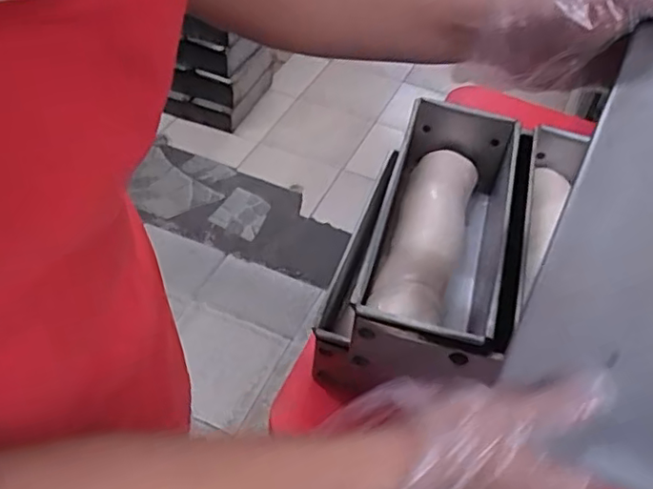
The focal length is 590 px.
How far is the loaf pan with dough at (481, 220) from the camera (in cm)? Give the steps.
Edges: (463, 108), (421, 327)
Real size: about 23.3 cm
Apparent size = sqrt((463 - 421)^2 + (327 - 108)^2) = 223 px
Distance = focal length * real size / apparent size = 590 * 23.3 / 223 = 61.6 cm
